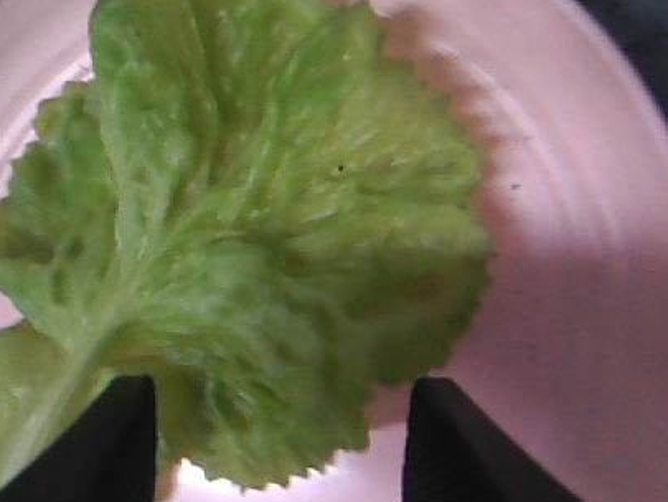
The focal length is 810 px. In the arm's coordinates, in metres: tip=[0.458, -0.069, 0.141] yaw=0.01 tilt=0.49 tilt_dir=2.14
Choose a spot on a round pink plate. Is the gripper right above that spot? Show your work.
Round pink plate: pixel (588, 350)
Going straight down, the gripper lands at: (342, 393)
Gap right in the picture ≈ 0.049 m
Gap up in the picture ≈ 0.010 m
Picture right, in the arm's axes = (cos(yaw), sin(yaw)) = (cos(0.01), sin(0.01)) = (1.000, 0.010)
Picture up, in the arm's axes = (-sin(yaw), cos(yaw)) = (-0.010, 1.000)
Move = gap right × picture right + gap up × picture up = 0.049 × (1.000, 0.010) + 0.010 × (-0.010, 1.000) = (0.049, 0.010) m
Target = tip + move = (0.458, -0.069) + (0.049, 0.010) = (0.507, -0.059) m
Length of the move = √(0.049² + 0.010²) = 0.050 m
Lined up (within 0.02 m)? 0.050 ≥ 0.02, so no
